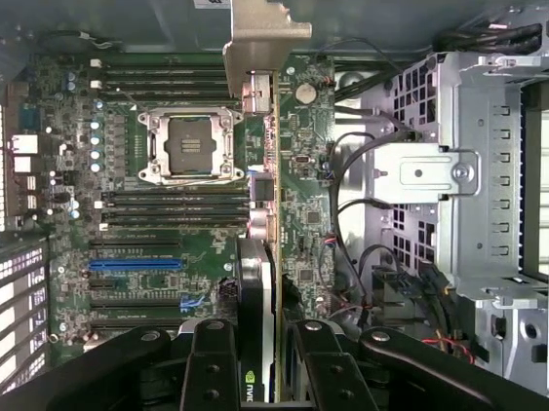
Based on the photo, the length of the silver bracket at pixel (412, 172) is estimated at 89 millimetres.
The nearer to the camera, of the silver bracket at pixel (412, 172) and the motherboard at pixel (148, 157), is the silver bracket.
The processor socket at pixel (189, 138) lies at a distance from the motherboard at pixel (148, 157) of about 44 millimetres.
